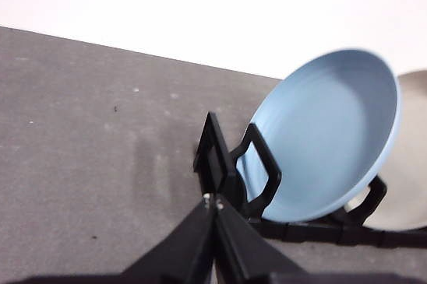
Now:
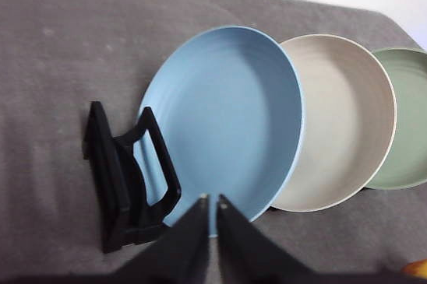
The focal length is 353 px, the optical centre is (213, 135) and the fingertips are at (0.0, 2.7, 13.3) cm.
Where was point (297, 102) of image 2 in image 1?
[392, 104]
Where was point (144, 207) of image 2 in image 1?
[244, 202]
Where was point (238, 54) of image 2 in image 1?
[340, 78]
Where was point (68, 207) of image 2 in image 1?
[178, 199]
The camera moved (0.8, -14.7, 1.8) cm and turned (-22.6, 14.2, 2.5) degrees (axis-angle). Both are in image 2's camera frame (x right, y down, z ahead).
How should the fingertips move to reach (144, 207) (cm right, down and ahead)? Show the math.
In image 1: (244, 202)
Lens distortion: small
Without the rotation = (244, 202) rotated by (22.6, -14.2, -2.5) degrees = (155, 61)
Parallax in y = 61 - 207 = -146 px
Pixels from centre = 61 - 135 = -74 px
Depth = (focal length × move down - pixels from centre × move ahead) / parallax = (353 × (-14.7) - (-74) × 1.8) / (-146) = (-5189.1 - (-133.2)) / (-146) = -5055.9 / (-146) = 34.6 cm
Right of the camera = (x - centre x) × depth / focal length = (144 - 213) × 34.6 / 353 = -6.8 cm
Down from the camera = (y - centre y) × depth / focal length = (207 - 135) × 34.6 / 353 = 7.1 cm
Offset = (right, down, depth) - fingertips = (-6.8, 7.1, 34.6) - (0.0, 2.7, 13.3) = (-6.8, 4.4, 21.3) cm
Between the fingers? no
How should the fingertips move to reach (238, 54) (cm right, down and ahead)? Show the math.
In image 1: (340, 78)
Lens distortion: small
Without the rotation = (340, 78) rotated by (22.6, -14.2, -2.5) degrees = (252, -80)
Parallax in y = -80 - 54 = -134 px
Pixels from centre = -80 - 135 = -215 px
Depth = (focal length × move down - pixels from centre × move ahead) / parallax = (353 × (-14.7) - (-215) × 1.8) / (-134) = (-5189.1 - (-387)) / (-134) = -4802.1 / (-134) = 35.8 cm
Right of the camera = (x - centre x) × depth / focal length = (238 - 213) × 35.8 / 353 = 2.5 cm
Down from the camera = (y - centre y) × depth / focal length = (54 - 135) × 35.8 / 353 = -8.2 cm
Offset = (right, down, depth) - fingertips = (2.5, -8.2, 35.8) - (0.0, 2.7, 13.3) = (2.5, -10.9, 22.5) cm
Between the fingers? no
